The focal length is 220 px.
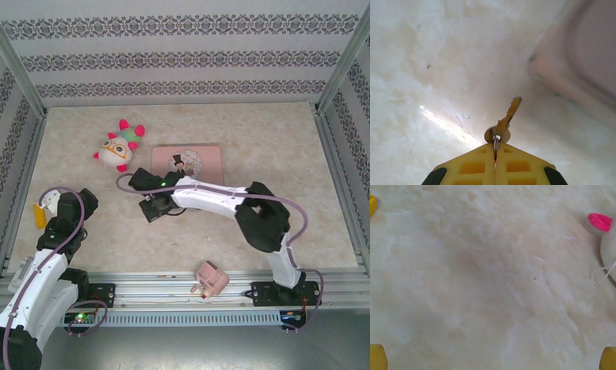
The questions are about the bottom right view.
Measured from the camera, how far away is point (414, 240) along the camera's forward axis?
0.677 feet

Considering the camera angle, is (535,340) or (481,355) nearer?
(481,355)

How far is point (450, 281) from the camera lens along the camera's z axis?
203mm

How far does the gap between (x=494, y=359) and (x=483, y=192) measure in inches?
7.43

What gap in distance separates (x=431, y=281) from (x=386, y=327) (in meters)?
0.054

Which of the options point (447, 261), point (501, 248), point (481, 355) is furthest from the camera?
point (501, 248)

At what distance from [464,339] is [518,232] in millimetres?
139

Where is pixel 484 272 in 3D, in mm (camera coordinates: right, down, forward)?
(-9, -5, 220)

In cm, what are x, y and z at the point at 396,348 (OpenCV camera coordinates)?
(-7.6, 5.6, 16.7)

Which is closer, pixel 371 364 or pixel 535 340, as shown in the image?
pixel 371 364

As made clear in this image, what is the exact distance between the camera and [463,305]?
19.9cm

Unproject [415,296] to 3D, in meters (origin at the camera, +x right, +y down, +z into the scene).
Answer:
(-0.067, 0.017, 0.187)

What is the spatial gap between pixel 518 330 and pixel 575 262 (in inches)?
4.82

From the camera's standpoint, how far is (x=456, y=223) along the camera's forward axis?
0.230m

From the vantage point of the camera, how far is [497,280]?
221 mm

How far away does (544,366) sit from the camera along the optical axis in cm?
20.4

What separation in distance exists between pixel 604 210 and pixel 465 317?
282 mm

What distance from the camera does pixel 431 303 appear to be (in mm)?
189

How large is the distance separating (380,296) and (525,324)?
13.5cm

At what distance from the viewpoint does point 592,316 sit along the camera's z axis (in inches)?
9.76

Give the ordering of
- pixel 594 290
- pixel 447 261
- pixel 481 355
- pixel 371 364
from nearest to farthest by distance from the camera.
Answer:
pixel 371 364 < pixel 481 355 < pixel 447 261 < pixel 594 290

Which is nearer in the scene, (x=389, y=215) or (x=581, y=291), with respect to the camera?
(x=389, y=215)

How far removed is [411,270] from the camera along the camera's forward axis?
194 millimetres
